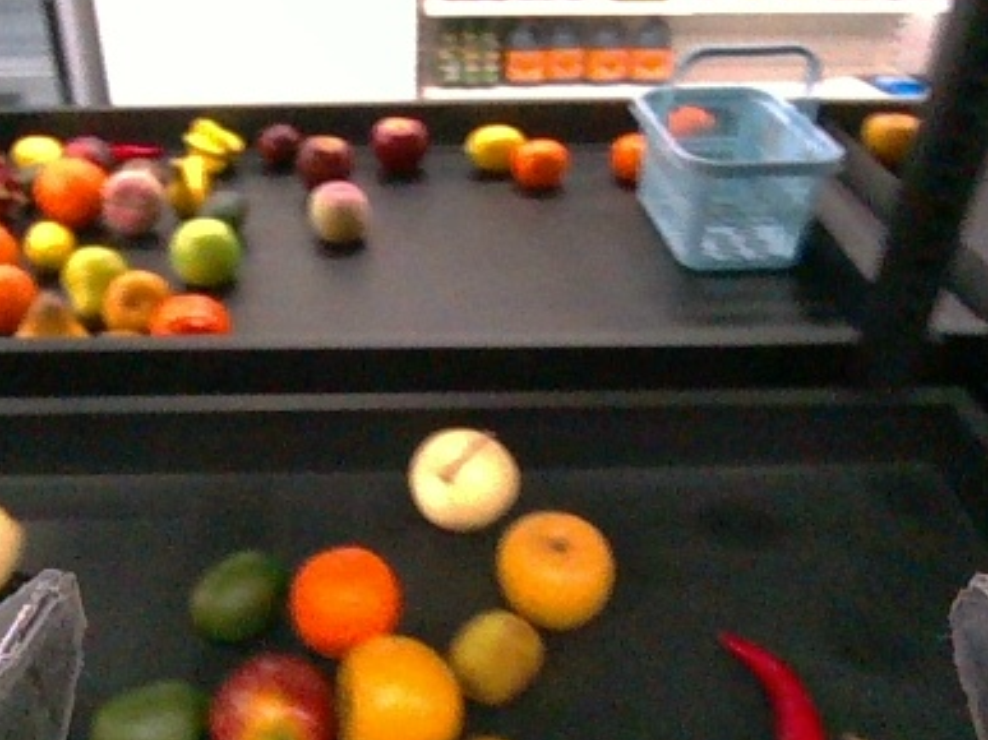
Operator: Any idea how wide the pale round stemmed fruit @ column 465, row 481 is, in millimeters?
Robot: 100 millimeters
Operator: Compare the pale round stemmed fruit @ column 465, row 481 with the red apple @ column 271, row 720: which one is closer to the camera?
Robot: The red apple
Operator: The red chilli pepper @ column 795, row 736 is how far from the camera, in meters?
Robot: 0.706 meters
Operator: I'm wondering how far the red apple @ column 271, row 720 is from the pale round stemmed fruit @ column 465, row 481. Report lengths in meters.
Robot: 0.305 meters
